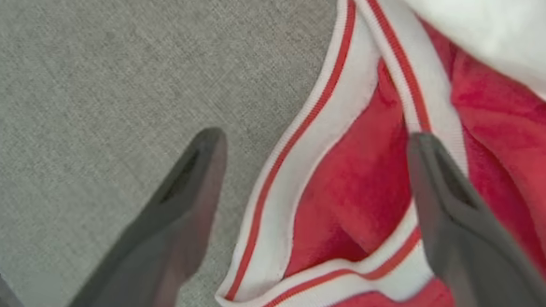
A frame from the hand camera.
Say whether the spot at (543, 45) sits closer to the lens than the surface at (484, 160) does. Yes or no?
yes

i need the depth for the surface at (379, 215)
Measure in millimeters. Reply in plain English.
I'd estimate 155 mm.

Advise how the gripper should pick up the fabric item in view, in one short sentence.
Pinch a raised fold or edge gently and lift slowly so the fabric doesn't slip or snag.

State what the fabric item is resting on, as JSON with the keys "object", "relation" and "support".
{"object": "fabric item", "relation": "on", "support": "grey surface"}

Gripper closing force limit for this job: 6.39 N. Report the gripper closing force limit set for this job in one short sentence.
The gripper closing force limit is 6.39 N.

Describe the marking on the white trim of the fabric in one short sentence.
A thin red stripe runs lengthwise along the white trim.

